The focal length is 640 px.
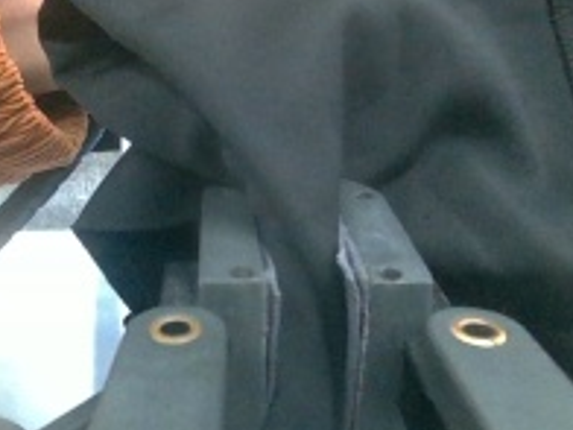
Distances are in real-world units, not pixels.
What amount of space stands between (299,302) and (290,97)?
0.101ft

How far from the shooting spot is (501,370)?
6.6 cm

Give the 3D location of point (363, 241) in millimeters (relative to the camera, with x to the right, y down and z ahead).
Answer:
(10, 4, 88)

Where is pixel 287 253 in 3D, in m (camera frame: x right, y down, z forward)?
(0.000, 0.005, 0.091)

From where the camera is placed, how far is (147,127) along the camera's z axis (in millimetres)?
106

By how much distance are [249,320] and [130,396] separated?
2.2 cm

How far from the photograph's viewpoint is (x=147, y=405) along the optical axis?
0.059 m

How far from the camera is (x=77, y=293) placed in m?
0.313

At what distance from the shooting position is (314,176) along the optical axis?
93mm

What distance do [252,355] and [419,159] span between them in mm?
61

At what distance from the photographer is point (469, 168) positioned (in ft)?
0.407

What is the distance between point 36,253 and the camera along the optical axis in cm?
33.1

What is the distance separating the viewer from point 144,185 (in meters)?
0.115

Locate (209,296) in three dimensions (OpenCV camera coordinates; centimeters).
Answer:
(-1.0, 1.0, 7.8)

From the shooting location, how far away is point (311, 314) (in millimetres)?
89
